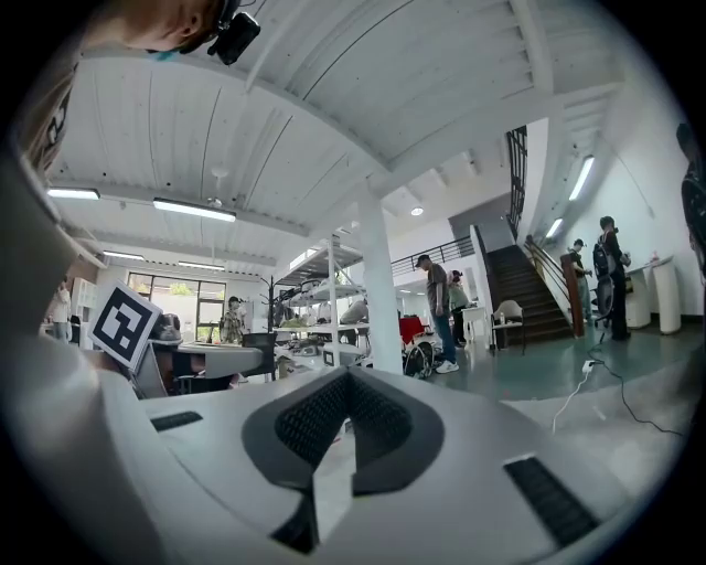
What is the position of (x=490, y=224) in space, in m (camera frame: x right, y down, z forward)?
(4.917, -2.013, 4.802)

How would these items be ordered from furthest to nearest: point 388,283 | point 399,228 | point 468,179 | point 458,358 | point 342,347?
point 399,228 → point 468,179 → point 458,358 → point 388,283 → point 342,347

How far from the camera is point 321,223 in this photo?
2.52 metres

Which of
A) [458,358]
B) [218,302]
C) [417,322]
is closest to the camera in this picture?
[458,358]

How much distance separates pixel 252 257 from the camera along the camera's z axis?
3.64 m

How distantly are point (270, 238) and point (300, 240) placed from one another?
0.61 meters

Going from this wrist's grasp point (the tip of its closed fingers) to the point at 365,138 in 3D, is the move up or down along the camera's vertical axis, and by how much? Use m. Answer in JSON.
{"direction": "up", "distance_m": 1.440}

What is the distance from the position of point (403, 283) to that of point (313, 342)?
220.55 inches

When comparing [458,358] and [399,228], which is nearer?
[458,358]

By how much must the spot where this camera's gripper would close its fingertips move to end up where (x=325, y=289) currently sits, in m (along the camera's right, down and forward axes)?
(-0.246, 0.031, 1.433)

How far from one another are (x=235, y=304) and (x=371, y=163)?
113.11 inches

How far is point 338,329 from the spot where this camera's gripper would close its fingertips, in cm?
139.8

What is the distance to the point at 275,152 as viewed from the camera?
136.0cm

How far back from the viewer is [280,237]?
3.06 metres

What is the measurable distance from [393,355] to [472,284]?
5.07 m

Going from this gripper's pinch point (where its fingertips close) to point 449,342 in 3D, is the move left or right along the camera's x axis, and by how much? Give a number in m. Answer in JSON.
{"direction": "right", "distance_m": 1.169}

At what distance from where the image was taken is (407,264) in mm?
6937

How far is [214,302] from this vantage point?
4.28m

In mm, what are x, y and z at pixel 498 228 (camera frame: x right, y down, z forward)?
(5089, -1817, 4612)

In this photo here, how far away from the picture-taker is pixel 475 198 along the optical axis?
16.215ft

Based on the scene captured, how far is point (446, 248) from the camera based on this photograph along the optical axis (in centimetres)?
574.9

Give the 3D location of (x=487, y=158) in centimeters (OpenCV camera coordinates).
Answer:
(441.3, -403.4, 383.9)

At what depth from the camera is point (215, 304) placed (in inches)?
169.31

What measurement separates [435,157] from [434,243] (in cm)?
532.9

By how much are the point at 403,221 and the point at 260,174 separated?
6.48 m

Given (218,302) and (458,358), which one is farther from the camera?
(218,302)

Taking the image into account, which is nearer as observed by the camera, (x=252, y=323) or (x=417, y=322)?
(x=417, y=322)
